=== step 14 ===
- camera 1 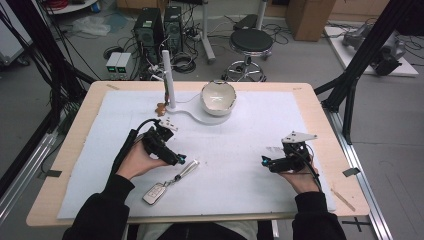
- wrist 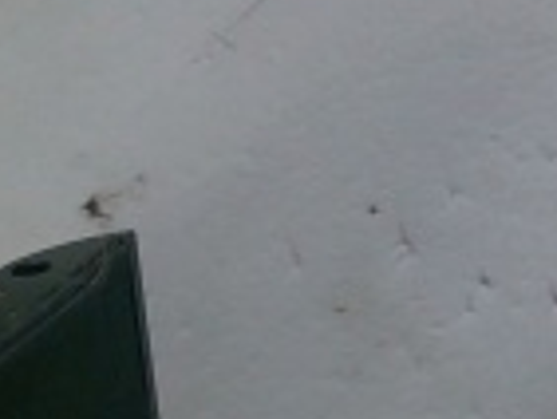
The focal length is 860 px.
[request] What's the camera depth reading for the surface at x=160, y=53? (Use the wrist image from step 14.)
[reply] 180 mm
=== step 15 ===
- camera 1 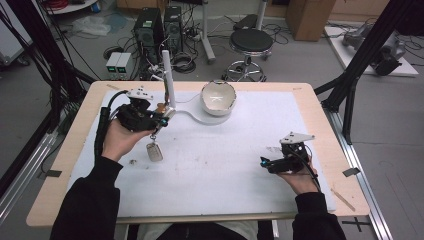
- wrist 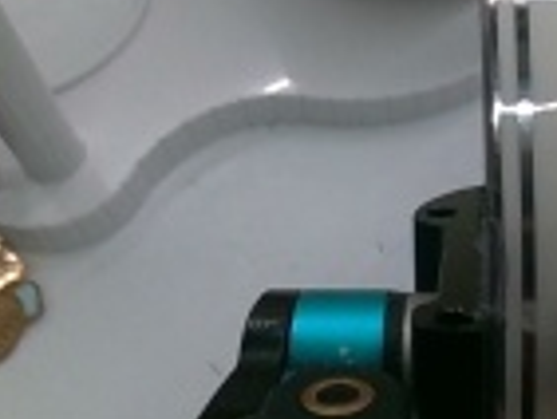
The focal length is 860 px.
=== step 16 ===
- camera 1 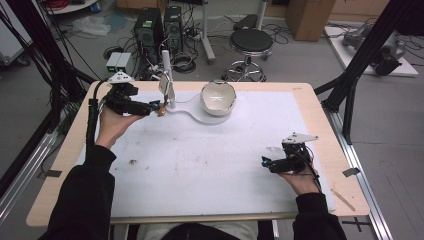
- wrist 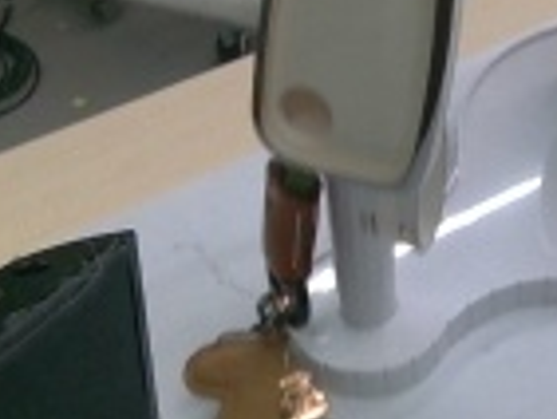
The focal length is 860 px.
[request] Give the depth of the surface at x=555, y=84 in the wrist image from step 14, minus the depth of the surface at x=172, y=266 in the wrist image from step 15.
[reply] -128 mm
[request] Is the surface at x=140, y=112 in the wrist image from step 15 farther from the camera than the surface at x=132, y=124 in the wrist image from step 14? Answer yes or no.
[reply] Yes
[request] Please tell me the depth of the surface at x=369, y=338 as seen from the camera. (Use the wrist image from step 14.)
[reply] 155 mm
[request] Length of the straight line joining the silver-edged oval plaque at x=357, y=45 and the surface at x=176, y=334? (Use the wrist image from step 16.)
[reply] 162 mm
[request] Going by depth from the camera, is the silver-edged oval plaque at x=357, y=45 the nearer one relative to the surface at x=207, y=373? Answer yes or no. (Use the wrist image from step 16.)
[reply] Yes
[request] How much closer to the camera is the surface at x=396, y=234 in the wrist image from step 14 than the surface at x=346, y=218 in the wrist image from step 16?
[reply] 93 mm
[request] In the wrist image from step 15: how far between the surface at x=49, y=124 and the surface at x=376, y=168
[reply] 105 mm
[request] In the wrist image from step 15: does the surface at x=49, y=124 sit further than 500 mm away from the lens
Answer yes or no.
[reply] No
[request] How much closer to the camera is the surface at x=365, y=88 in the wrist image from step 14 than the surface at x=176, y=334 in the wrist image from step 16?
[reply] 146 mm
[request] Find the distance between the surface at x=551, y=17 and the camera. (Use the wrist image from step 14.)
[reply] 170 mm
